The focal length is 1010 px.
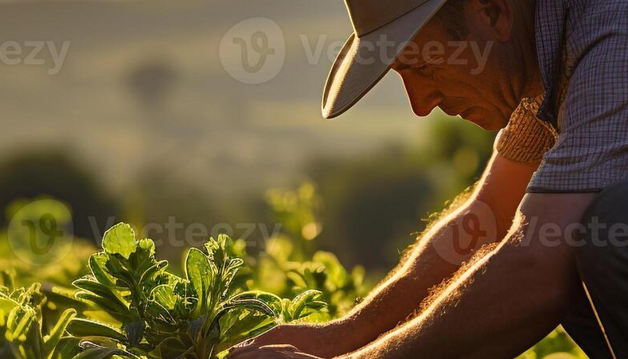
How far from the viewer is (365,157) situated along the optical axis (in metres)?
33.7

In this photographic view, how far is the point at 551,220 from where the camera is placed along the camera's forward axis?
2.31m

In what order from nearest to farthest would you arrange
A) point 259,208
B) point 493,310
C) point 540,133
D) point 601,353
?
1. point 493,310
2. point 601,353
3. point 540,133
4. point 259,208

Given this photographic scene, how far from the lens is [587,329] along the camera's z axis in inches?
106

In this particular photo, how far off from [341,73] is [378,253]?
2847 cm

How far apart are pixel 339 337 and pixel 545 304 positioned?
2.37ft

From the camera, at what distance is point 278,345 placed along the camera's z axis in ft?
8.24

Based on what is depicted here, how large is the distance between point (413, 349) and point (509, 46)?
1.04 meters

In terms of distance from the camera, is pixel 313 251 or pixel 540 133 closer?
pixel 540 133

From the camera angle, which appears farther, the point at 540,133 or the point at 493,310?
the point at 540,133

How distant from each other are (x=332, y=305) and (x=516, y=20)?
117cm

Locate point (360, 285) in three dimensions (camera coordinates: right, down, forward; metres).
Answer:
(0.18, 0.41, 3.91)

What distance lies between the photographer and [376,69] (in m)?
2.85

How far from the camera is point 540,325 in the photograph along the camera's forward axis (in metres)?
2.33

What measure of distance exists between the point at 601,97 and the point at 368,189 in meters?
29.6

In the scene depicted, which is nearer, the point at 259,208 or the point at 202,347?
the point at 202,347

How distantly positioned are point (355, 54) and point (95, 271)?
3.37ft

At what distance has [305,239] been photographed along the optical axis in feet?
15.3

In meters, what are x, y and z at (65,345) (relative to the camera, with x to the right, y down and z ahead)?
(-0.58, 0.39, 2.39)

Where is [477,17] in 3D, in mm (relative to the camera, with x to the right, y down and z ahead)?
(471, -462, 2905)

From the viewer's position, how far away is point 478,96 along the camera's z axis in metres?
3.04

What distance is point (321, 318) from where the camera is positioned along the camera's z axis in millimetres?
3353

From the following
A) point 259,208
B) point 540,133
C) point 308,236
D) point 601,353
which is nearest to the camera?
point 601,353
